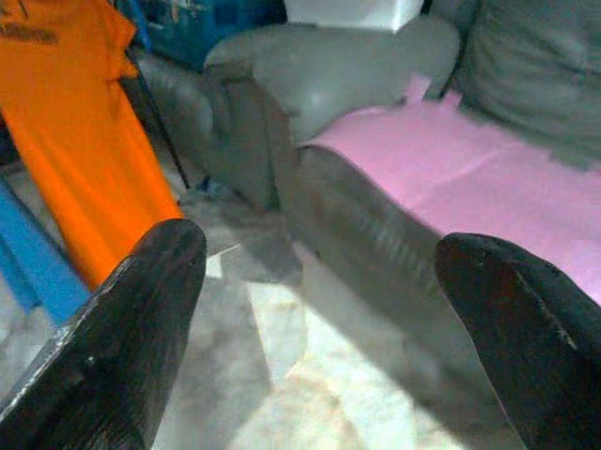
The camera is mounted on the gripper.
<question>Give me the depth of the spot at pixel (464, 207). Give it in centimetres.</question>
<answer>61.9 cm</answer>
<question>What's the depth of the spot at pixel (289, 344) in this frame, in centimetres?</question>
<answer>94.1 cm</answer>
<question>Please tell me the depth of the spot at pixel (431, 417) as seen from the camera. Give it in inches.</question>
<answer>31.6 in</answer>
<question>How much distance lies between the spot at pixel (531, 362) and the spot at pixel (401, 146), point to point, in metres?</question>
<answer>0.717 m</answer>
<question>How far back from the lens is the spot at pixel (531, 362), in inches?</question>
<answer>2.7 in</answer>
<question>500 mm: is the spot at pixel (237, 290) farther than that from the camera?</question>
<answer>yes</answer>
